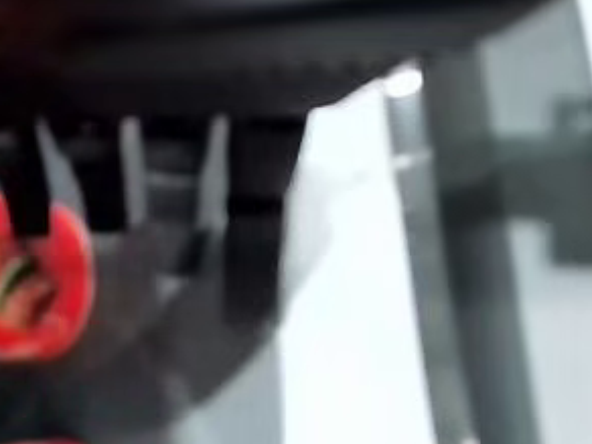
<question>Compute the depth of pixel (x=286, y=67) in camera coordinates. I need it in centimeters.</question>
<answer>About 6.4 centimeters.</answer>
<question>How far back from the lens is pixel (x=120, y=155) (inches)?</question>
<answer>About 4.6 inches.</answer>
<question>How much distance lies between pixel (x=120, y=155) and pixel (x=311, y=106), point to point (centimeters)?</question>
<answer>About 5.2 centimeters.</answer>
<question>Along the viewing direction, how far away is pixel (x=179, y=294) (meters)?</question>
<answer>About 0.183 meters.</answer>
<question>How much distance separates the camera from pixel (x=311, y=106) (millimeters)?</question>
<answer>About 79 millimeters.</answer>
